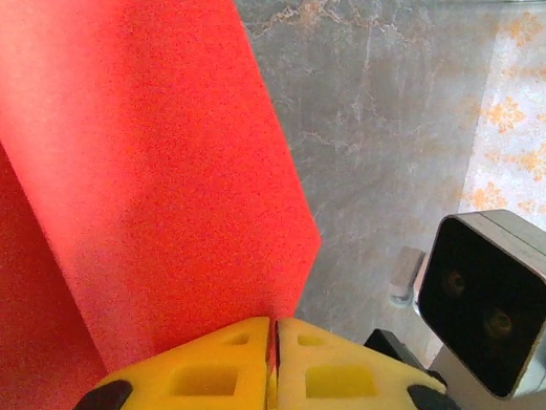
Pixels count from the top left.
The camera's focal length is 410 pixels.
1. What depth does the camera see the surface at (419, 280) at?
41.4 cm
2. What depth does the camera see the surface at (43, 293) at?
7.1 cm
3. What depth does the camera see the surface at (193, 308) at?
7.8 cm
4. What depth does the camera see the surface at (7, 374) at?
6.9 cm
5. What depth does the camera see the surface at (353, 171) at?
21.5 cm
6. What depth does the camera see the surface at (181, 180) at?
7.5 cm
